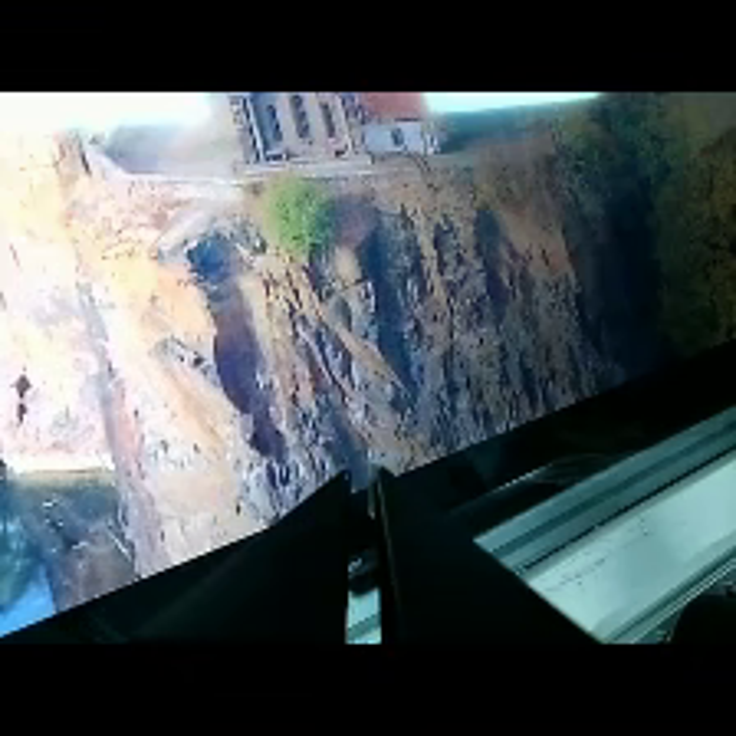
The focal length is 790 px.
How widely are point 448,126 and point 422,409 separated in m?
0.190

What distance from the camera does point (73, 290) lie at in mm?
383

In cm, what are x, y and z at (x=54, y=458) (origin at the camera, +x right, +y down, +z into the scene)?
(-13.6, 3.7, 37.2)

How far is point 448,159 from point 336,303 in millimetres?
138

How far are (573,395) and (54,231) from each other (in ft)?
1.237

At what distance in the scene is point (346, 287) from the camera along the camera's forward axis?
1.547ft

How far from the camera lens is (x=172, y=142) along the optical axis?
41.6cm

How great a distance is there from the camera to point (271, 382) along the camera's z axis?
439 mm

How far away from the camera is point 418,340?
0.500 metres

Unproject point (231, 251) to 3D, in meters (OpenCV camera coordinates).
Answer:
(-0.061, -0.071, 0.431)

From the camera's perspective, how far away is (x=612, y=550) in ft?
1.993

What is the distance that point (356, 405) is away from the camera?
0.470 meters

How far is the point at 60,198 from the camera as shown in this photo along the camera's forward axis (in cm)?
38.2

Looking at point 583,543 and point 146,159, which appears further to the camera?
point 583,543

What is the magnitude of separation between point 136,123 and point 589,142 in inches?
14.11

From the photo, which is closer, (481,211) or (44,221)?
(44,221)

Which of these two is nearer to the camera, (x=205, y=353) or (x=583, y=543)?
(x=205, y=353)

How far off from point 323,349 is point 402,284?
0.074m

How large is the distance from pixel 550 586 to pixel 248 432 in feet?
0.894

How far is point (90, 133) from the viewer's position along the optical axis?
392 mm

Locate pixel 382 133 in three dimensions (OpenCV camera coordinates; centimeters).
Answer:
(2.5, -15.5, 49.5)
